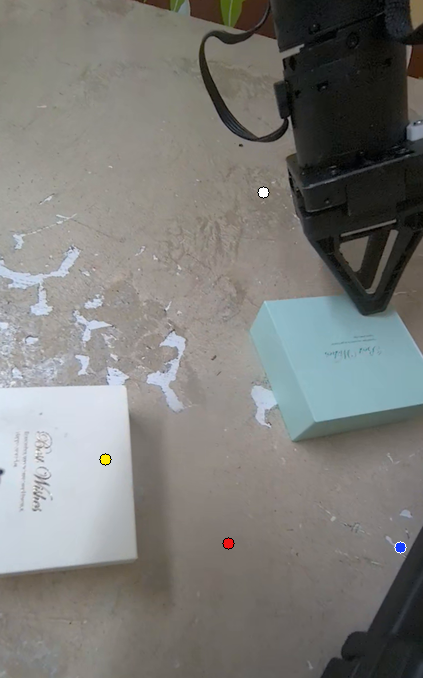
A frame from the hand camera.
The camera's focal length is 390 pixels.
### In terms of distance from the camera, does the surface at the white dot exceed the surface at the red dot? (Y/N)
Y

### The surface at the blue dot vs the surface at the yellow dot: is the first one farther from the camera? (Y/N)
Y

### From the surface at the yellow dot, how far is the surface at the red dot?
The straight-line distance between the surface at the yellow dot and the surface at the red dot is 0.085 m.

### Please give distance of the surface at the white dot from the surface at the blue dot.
A straight line from the surface at the white dot to the surface at the blue dot would be 0.324 m long.

